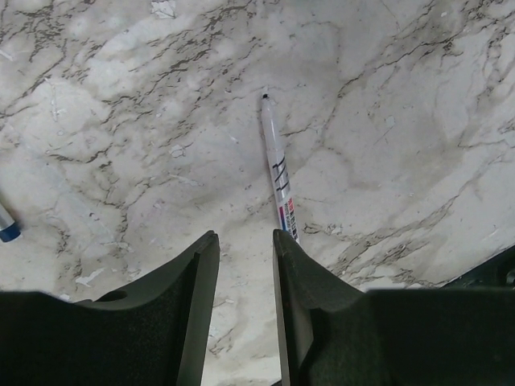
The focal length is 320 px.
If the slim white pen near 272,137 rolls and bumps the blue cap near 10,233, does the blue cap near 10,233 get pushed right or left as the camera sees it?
left

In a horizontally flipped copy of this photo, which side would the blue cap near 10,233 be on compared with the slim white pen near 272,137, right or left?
right

